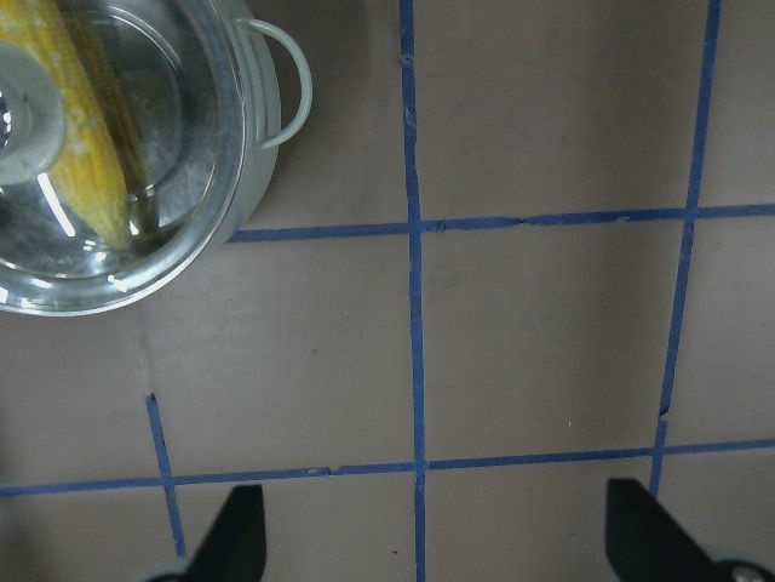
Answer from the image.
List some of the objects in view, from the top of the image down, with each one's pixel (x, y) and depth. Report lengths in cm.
- silver metal pot: [196, 79], 38.1 cm
- clear glass lid: [121, 125], 39.3 cm
- yellow corn cob: [87, 175], 35.6 cm

